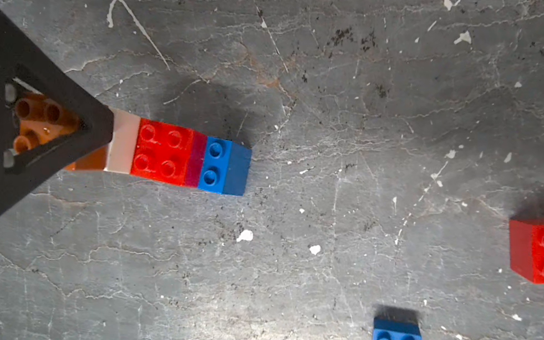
For pixel (95, 89) and pixel (466, 122), whose distance to the camera is larger?
a. pixel (466, 122) b. pixel (95, 89)
-> b
What's the z-distance of pixel (329, 311) from the camera?
a. 62 mm b. 126 mm c. 31 mm d. 256 mm
-> d
need distance pixel (329, 311) to pixel (305, 71)
a. 159 mm b. 92 mm c. 54 mm
-> a
Is the separation between pixel (485, 218) and the camera under 94 mm?
a. No b. Yes
-> a
